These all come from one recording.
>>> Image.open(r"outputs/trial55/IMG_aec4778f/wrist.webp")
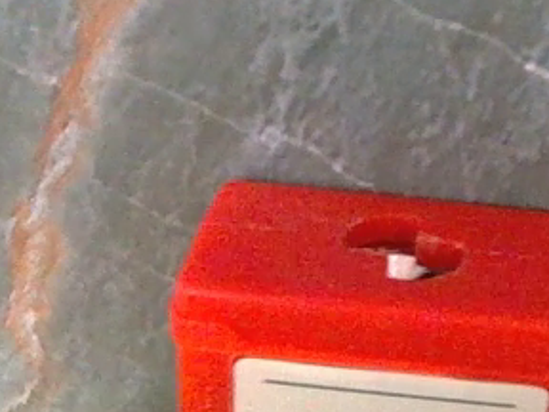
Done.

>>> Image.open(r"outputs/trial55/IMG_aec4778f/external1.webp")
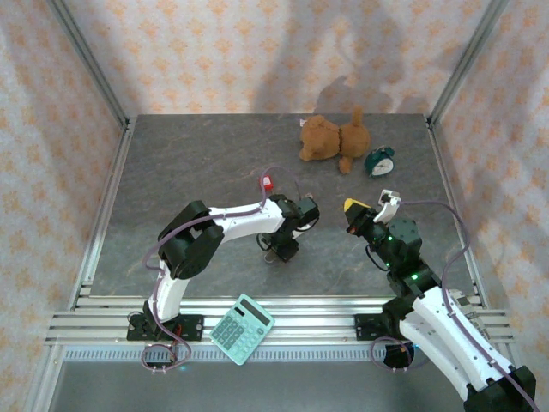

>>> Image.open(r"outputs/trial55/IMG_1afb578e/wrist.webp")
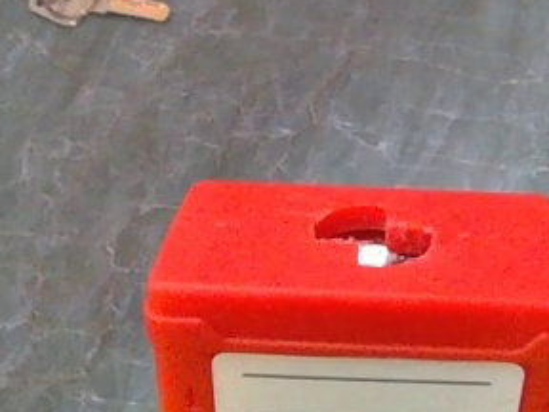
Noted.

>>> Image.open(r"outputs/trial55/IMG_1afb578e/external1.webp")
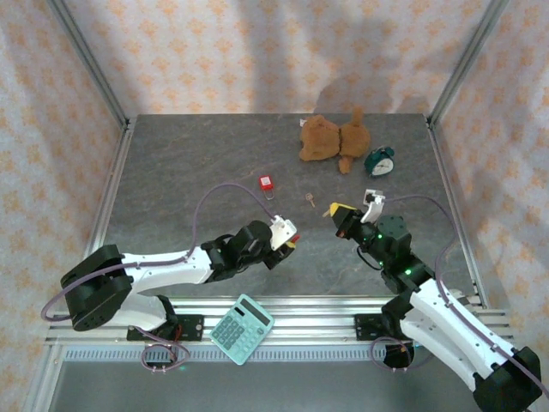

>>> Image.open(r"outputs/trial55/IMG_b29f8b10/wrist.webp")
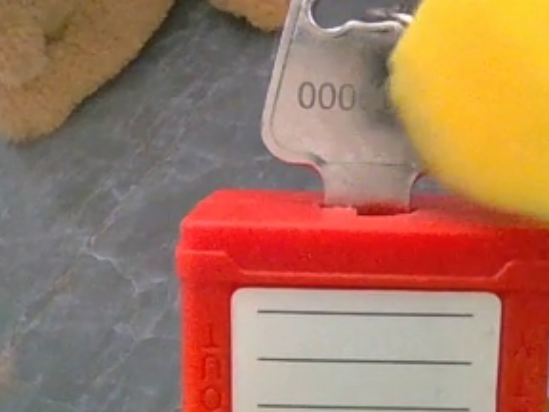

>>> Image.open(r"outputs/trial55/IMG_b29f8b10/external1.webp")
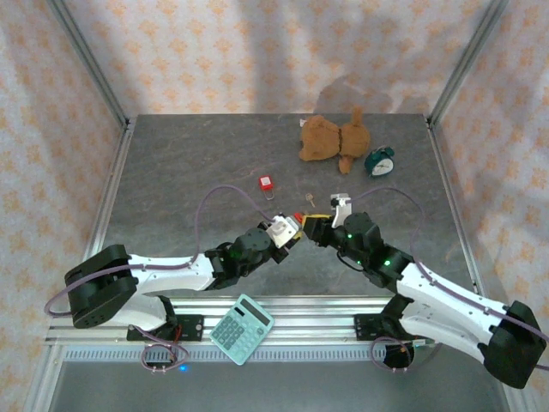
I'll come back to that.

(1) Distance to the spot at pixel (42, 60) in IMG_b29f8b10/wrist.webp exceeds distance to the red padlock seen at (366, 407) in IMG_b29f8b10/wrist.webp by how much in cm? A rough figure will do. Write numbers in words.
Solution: thirty-one centimetres
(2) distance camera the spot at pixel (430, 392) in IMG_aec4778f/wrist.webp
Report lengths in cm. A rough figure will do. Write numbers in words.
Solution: seven centimetres
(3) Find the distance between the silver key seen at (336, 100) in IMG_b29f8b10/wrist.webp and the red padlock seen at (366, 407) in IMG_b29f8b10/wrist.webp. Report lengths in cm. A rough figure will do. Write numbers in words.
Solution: three centimetres
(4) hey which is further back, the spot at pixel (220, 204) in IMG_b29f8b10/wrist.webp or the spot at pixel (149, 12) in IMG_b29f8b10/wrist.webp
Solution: the spot at pixel (149, 12) in IMG_b29f8b10/wrist.webp
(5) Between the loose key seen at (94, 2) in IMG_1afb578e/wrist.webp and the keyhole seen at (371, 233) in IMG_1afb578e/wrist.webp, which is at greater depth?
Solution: the loose key
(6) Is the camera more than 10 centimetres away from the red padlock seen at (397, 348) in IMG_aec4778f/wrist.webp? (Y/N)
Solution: N
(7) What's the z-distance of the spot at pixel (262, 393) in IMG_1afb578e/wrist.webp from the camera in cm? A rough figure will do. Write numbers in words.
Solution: seven centimetres
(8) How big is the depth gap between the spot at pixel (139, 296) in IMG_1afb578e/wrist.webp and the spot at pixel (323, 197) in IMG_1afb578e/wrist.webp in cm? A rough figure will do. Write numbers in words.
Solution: fourteen centimetres
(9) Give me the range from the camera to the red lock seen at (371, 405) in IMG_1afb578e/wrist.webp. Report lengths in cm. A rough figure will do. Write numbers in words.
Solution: seven centimetres
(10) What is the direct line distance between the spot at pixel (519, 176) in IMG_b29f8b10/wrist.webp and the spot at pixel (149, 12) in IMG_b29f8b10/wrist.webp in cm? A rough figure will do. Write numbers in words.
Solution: thirty-nine centimetres
